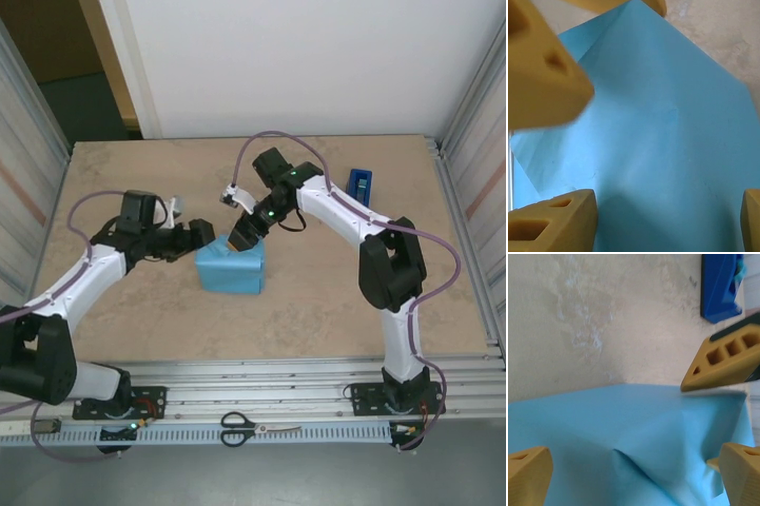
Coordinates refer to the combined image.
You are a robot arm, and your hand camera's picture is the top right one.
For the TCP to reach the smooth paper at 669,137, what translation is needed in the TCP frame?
Left by 0.0 centimetres, up by 1.3 centimetres, forward by 1.8 centimetres.

